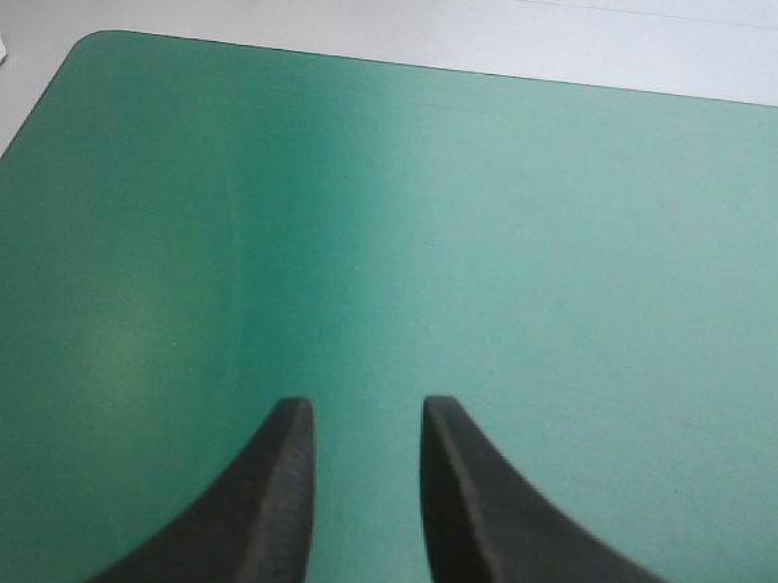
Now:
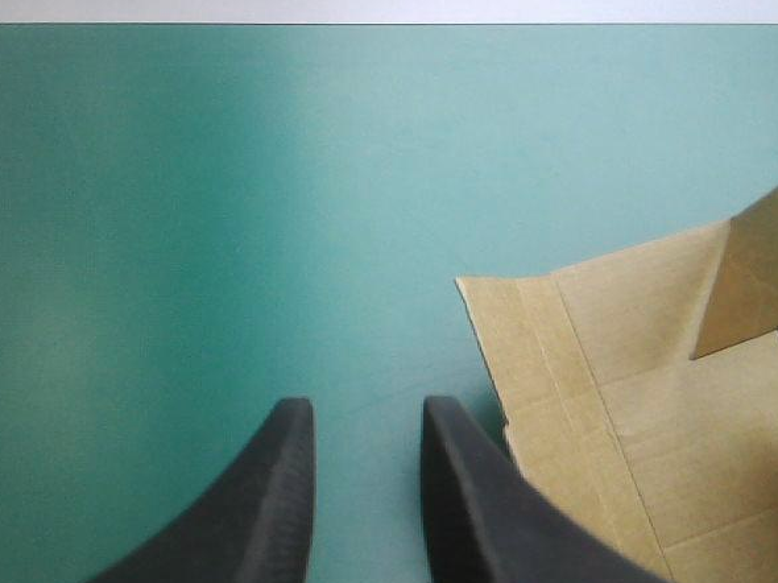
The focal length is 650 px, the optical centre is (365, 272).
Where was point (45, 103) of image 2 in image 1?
[200, 113]
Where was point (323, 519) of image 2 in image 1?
[417, 536]
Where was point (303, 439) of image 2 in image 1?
on the gripper
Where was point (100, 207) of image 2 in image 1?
[240, 214]
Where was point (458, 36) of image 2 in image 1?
[585, 97]
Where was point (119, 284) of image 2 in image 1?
[249, 286]
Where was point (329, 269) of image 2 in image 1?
[441, 302]
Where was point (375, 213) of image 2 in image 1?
[490, 254]
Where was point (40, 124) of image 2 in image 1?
[194, 132]
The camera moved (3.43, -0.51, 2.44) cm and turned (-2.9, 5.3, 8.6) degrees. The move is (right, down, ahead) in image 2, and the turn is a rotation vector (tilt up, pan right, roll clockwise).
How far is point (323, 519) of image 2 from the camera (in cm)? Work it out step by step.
Same point in image 1: (417, 536)
Lens distortion: small
Corrected for the turn = (417, 536) rotated by (2.9, -5.3, -8.6) degrees = (392, 491)
Disparity in x = 392 - 323 = 69 px
Pixels from centre = 392 - 365 = 27 px
Depth = (focal length * move right - pixels from centre * move ahead) / disparity = (650 * 3.43 - 27 * 2.44) / 69 = (2229.5 - 65.88) / 69 = 2163.62 / 69 = 31.4 cm
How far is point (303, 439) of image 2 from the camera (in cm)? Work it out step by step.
Same point in image 1: it moves with the camera, so can't triangulate
Estimated depth ~ 10.1 cm
